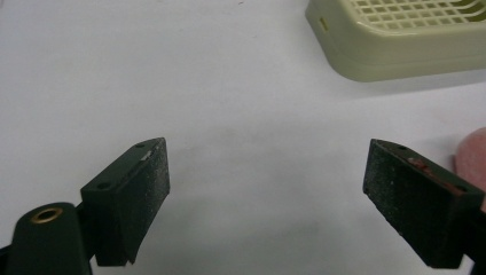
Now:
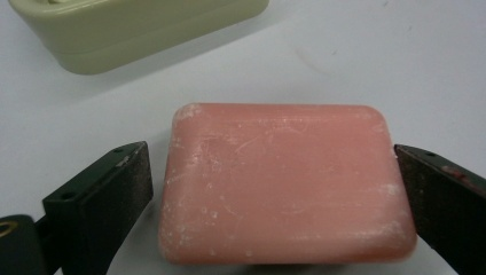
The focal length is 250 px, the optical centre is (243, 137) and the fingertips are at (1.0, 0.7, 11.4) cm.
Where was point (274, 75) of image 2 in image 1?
out of view
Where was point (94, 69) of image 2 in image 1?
[364, 78]
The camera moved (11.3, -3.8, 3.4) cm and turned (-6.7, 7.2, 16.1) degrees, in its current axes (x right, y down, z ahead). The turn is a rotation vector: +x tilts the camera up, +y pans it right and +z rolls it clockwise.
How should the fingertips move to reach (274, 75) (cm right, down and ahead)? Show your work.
Same point in image 1: out of view, so can't triangulate
Depth by eye ~ 12.7 cm
Right of the camera = (x - centre x) * depth / focal length = (274 - 243) * 12.7 / 250 = 1.6 cm
Down from the camera = (y - centre y) * depth / focal length = (75 - 137) * 12.7 / 250 = -3.1 cm
From the fingertips = (right, down, depth) - fingertips = (1.6, -3.1, 12.7) - (1.0, 0.7, 11.4) = (0.6, -3.8, 1.3) cm
Is that point where the fingertips would close? no
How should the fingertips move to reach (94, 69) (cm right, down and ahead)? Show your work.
Same point in image 1: (364, 78)
Lens distortion: small
With the camera's turn undone = (364, 78) rotated by (6.7, -7.2, -16.1) degrees = (307, 23)
Shift in x = 307 - 94 = 213 px
Pixels from centre = 307 - 243 = 64 px
Depth = (focal length * move right - pixels from centre * move ahead) / shift = (250 * 11.3 - 64 * 3.4) / 213 = (2825 - 217.6) / 213 = 2607.4 / 213 = 12.2 cm
Right of the camera = (x - centre x) * depth / focal length = (94 - 243) * 12.2 / 250 = -7.3 cm
Down from the camera = (y - centre y) * depth / focal length = (69 - 137) * 12.2 / 250 = -3.3 cm
From the fingertips = (right, down, depth) - fingertips = (-7.3, -3.3, 12.2) - (1.0, 0.7, 11.4) = (-8.3, -4.0, 0.8) cm
Is that point where the fingertips would close? no
